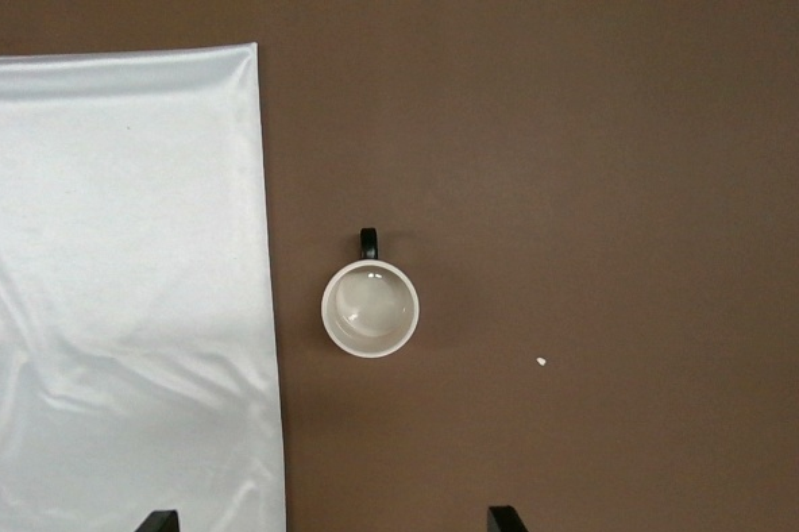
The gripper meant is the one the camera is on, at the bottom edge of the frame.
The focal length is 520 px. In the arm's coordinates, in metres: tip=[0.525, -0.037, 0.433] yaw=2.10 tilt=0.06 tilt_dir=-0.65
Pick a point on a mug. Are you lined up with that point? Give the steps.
Mug: at (370, 309)
Spot straight below the gripper: (379, 325)
Offset right in the image ≈ -0.010 m
Offset up in the image ≈ 0.018 m
Image right, in the arm's axes = (cos(yaw), sin(yaw)) = (cos(2.10), sin(2.10)) = (-0.505, 0.863)
Image up, in the arm's axes = (-sin(yaw), cos(yaw)) = (-0.863, -0.505)
Move = offset right × image right + offset up × image up = -0.010 × (-0.505, 0.863) + 0.018 × (-0.863, -0.505) = (-0.010, -0.018) m
Target = tip + move = (0.525, -0.037) + (-0.010, -0.018) = (0.515, -0.055) m
Length of the move = √((-0.010)² + (-0.018)²) = 0.021 m
Lined up (within 0.02 m)? 0.021 ≥ 0.02, so no
